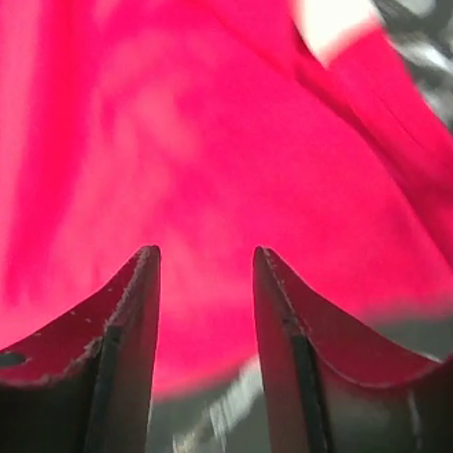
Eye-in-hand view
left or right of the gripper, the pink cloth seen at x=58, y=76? left
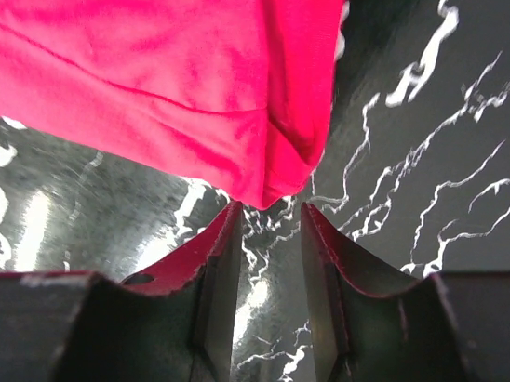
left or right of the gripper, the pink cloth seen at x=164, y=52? left
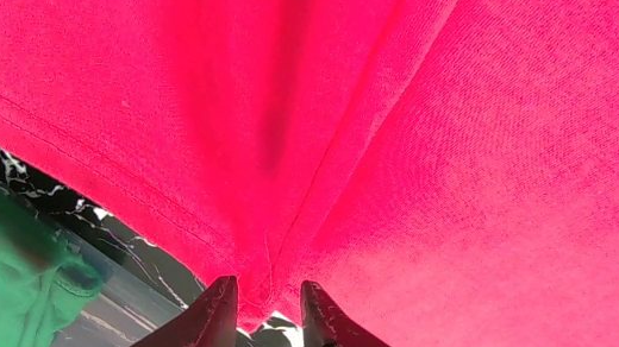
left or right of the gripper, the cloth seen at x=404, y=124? right
